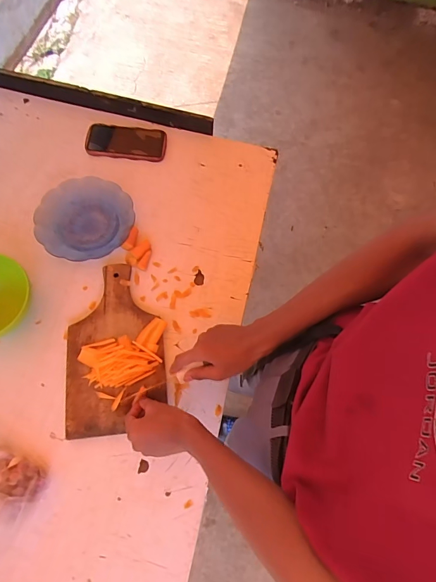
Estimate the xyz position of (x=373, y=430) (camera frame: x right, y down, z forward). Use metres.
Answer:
(0.126, 0.113, 0.294)

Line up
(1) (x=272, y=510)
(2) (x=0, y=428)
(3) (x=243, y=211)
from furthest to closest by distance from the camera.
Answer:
(3) (x=243, y=211) → (2) (x=0, y=428) → (1) (x=272, y=510)

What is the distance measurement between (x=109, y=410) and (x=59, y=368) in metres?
0.115

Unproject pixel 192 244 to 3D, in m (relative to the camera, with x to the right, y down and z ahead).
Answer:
(-0.050, -0.092, 0.712)

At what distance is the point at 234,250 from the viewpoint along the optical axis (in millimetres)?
715

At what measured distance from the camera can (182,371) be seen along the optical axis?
1.821 feet

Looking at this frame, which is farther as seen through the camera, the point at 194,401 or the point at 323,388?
the point at 194,401

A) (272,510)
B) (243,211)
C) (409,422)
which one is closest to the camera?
(409,422)

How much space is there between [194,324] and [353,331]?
357mm

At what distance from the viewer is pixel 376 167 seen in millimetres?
1709

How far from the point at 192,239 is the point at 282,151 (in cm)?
122.1

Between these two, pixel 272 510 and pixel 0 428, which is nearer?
pixel 272 510

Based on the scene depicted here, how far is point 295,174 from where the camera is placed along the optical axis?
5.505ft

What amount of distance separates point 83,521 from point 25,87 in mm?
890

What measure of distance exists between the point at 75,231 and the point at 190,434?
18.12 inches

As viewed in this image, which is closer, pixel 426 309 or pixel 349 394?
pixel 426 309

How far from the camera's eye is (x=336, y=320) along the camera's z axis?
44.1cm

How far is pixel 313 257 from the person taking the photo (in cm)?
152.4

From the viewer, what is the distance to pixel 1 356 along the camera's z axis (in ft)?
2.025

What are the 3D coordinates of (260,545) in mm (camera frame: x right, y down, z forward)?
(37, 223, 317)

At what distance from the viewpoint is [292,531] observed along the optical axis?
0.998ft

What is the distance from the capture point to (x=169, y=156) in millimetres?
777

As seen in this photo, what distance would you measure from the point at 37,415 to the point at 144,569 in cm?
28.1
